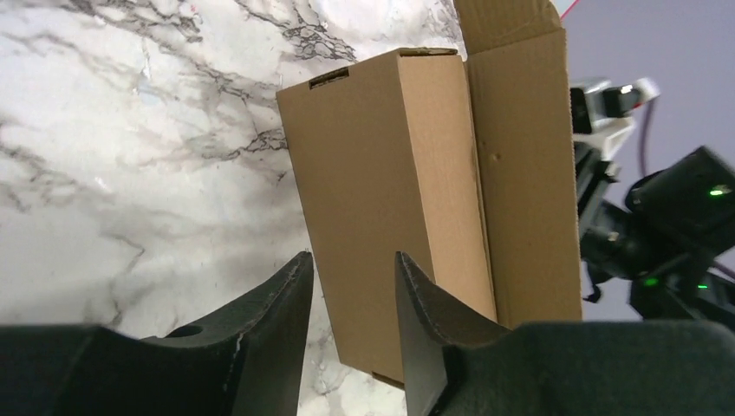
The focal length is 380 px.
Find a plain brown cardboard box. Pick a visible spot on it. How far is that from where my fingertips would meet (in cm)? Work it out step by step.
Where the fingertips would meet: at (352, 260), depth ≈ 14.9 cm
Plain brown cardboard box: at (376, 117), depth ≈ 16.9 cm
Ahead = object depth - fingertip depth = 16.9 - 14.9 = 2.0 cm
Right of the fingertips ≈ 1.0 cm
Down from the fingertips ≈ -6.2 cm
Total distance = √(ahead² + right² + down²) = √(2.0² + 1.0² + (-6.2)²) = 6.6 cm
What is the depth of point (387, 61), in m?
0.157
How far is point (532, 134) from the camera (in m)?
0.183
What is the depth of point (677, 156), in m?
0.615
